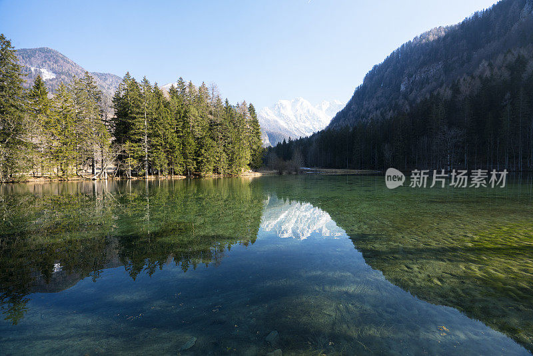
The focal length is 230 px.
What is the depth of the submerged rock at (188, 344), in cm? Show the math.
Edge pixels: (181, 350), (196, 337)
Actual size ~ 24.1 cm
Apparent size = sqrt((196 - 181)**2 + (350 - 337)**2) = 20 px
Distance from the camera = focal length * actual size / apparent size = 230 * 24.1 / 20 = 277.1 cm
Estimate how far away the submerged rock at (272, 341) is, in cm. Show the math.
Edge pixels: (272, 330), (272, 350)
Actual size ~ 24.8 cm
Apparent size = 350 - 330 = 20 px
Distance from the camera = focal length * actual size / apparent size = 230 * 24.8 / 20 = 285.2 cm
